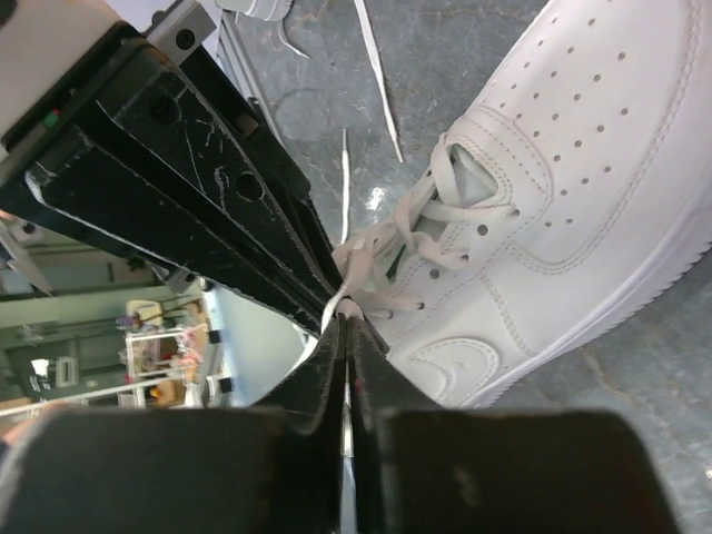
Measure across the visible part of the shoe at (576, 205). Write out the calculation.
Real size: about 10.1 cm
Edge pixels: (466, 111), (669, 285)
Apparent size = sqrt((669 - 466)^2 + (285 - 111)^2) = 267 px
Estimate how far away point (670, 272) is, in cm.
15.7
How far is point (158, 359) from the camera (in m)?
4.164
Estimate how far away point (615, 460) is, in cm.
3.1
